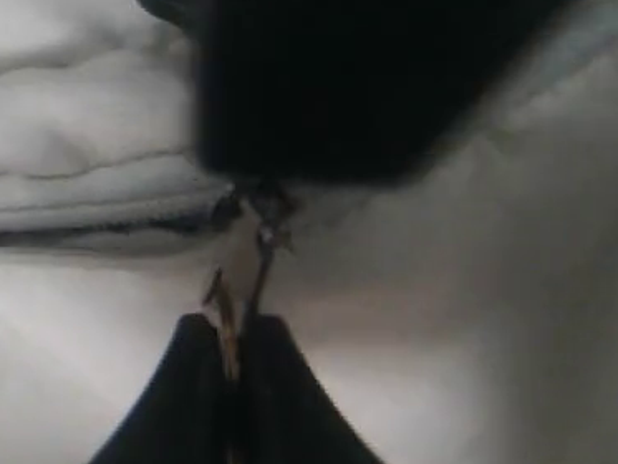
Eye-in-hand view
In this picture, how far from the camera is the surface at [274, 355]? 10.4 cm.
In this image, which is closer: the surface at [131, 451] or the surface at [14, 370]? The surface at [131, 451].
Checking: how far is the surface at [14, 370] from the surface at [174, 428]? 16.1 cm.
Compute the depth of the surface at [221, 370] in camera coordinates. 10.2 cm.
